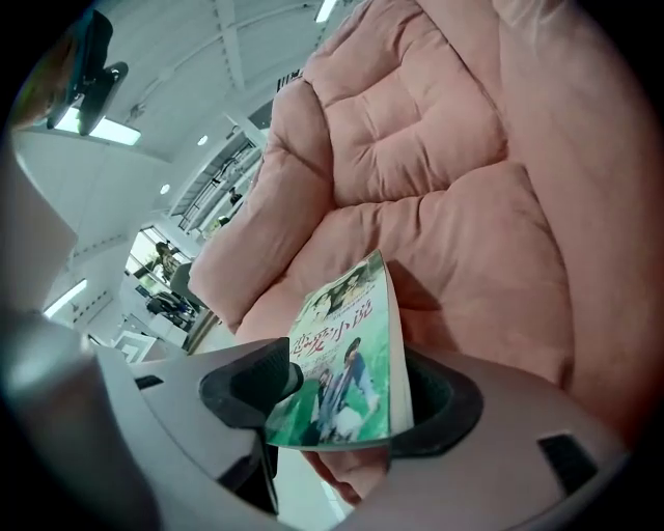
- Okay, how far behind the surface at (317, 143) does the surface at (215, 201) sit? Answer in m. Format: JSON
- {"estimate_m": 2.02}
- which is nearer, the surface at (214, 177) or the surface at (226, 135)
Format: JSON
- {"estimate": "surface at (226, 135)"}
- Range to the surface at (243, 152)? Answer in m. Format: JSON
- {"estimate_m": 2.25}
